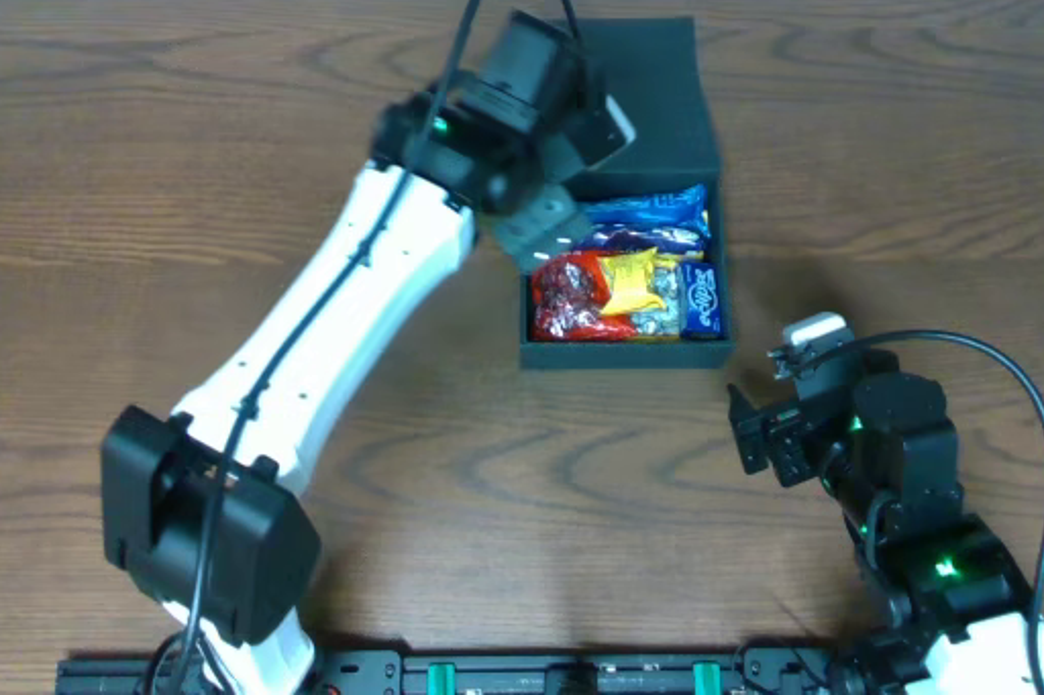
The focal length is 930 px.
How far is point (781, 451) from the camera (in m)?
0.722
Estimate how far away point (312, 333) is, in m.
0.462
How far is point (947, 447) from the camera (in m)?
0.578
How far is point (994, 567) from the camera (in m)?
0.571
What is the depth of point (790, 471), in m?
0.735
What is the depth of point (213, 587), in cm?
45.5
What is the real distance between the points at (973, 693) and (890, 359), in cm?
27.0
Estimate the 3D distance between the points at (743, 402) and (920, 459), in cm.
18.9
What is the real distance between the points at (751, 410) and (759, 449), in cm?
3.6
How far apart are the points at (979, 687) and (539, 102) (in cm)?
43.3
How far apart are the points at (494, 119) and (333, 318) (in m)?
0.177
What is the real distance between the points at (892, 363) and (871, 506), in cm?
14.6
